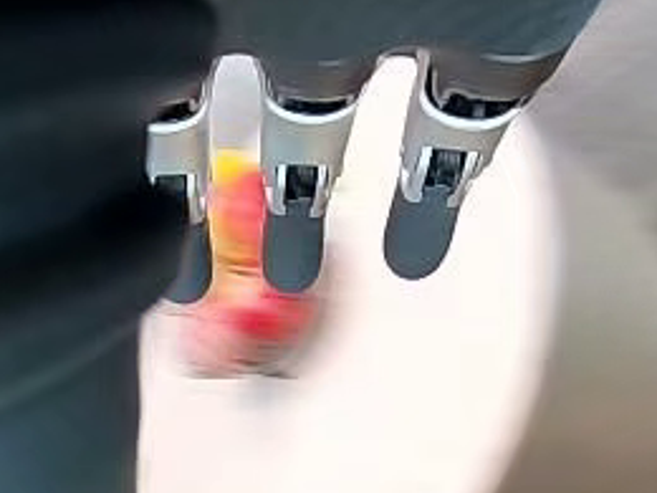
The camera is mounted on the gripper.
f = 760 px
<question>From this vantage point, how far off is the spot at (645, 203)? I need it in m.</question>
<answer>0.863 meters.</answer>
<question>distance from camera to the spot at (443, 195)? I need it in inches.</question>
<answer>6.5 inches.</answer>
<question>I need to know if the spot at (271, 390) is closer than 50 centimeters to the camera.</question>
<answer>No.</answer>
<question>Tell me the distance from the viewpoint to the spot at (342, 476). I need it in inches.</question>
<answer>24.8 inches.</answer>
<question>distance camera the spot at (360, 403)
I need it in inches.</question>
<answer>25.3 inches.</answer>
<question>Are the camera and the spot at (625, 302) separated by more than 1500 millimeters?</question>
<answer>No.</answer>
